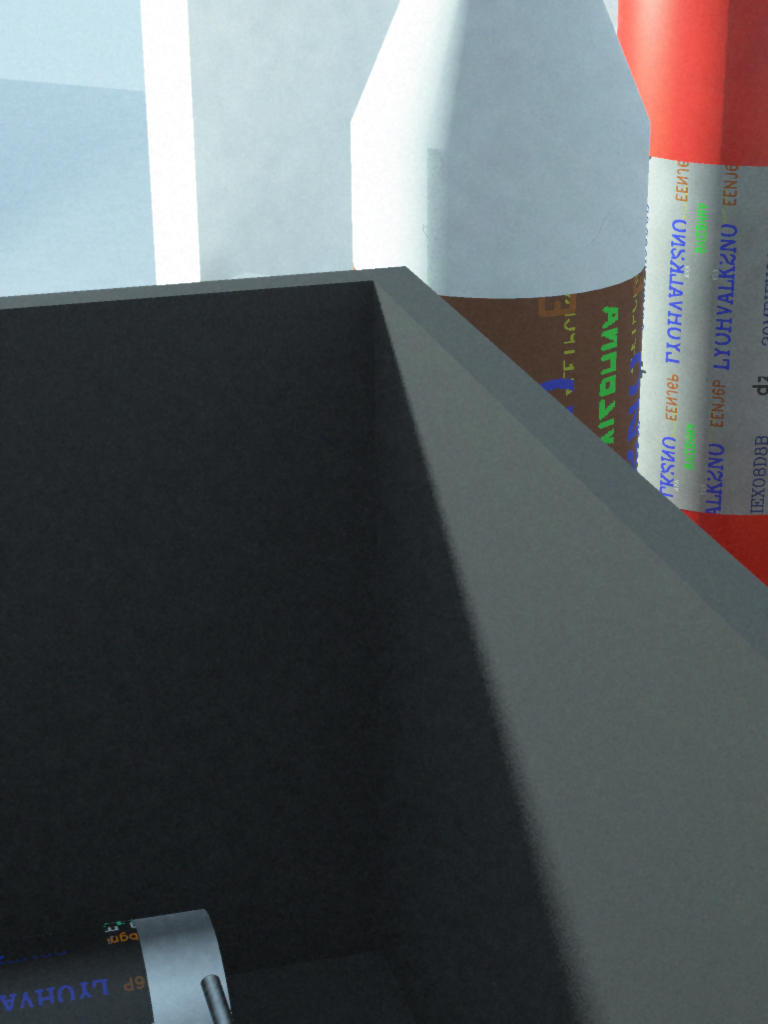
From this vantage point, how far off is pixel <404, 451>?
0.386 meters from the camera.

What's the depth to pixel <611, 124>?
I'd say 0.453 meters.

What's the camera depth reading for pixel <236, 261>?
I'd estimate 2.810 meters.

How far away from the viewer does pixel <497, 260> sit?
Close to 0.454 meters.

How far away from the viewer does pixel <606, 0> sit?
Estimated at 2.392 meters.

